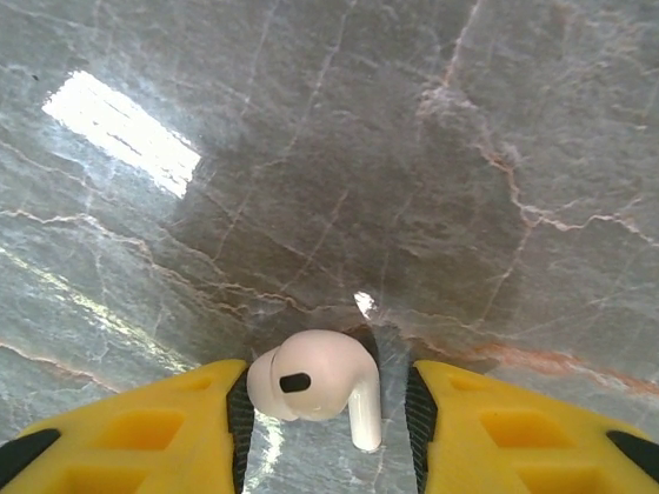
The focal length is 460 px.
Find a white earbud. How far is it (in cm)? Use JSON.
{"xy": [300, 376], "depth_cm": 7.6}
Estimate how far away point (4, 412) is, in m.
0.100
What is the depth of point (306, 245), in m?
0.080
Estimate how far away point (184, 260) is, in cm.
8.2
